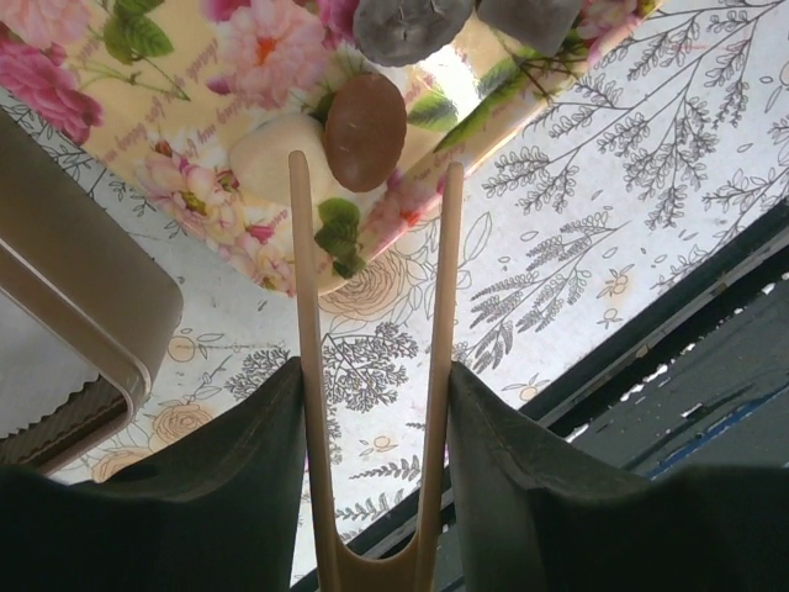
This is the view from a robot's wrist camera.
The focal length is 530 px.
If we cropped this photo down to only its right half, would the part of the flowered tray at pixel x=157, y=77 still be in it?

no

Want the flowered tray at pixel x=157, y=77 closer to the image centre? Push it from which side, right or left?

left

